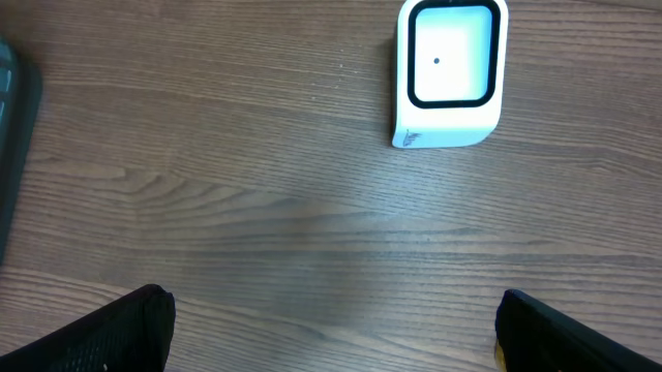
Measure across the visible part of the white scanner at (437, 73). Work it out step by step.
Real size ≈ 8.8 cm
Opposite edges: (395, 73), (503, 75)
Size in the image = √((503 - 395)² + (75 - 73)²) = 108 px
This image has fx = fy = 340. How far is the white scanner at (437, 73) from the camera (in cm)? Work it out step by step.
Depth = focal length × real size / size in the image = 340 × 8.8 / 108 = 27.7 cm
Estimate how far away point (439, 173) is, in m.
0.342
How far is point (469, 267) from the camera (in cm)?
33.4
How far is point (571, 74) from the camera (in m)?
0.343
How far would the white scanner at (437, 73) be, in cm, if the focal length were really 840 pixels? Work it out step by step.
Depth = focal length × real size / size in the image = 840 × 8.8 / 108 = 68.4 cm
